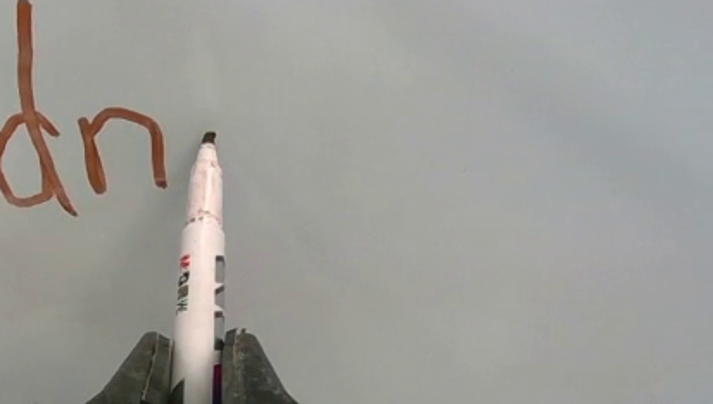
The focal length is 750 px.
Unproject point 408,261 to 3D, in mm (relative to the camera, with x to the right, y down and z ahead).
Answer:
(14, 18, 225)

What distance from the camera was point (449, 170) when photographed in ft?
0.686

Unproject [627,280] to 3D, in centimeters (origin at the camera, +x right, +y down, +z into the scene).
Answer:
(8.2, 2.5, 24.4)

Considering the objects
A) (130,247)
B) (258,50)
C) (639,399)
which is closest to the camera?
(258,50)

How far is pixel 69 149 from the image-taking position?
18.6 cm

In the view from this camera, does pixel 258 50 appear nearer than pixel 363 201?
Yes

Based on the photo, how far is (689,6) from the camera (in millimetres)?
196

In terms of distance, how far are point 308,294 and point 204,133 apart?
63 millimetres

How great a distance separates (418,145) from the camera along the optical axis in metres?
0.203

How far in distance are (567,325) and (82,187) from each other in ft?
0.518

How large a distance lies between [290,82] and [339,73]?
0.012 m

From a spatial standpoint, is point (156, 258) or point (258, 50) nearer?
point (258, 50)

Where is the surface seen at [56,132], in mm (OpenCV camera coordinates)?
(-76, -18, 182)

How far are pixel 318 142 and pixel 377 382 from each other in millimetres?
96

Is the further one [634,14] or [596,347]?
[596,347]

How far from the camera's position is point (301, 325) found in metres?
0.233

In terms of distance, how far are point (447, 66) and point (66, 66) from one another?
0.093 meters

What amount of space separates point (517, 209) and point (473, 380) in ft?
0.231

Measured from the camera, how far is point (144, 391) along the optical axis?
0.342 feet

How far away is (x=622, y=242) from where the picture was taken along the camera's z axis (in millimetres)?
234

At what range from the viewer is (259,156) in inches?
7.73

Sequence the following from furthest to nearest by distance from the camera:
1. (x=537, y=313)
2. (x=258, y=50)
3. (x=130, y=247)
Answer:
(x=537, y=313) > (x=130, y=247) > (x=258, y=50)

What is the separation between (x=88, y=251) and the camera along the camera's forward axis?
0.670ft
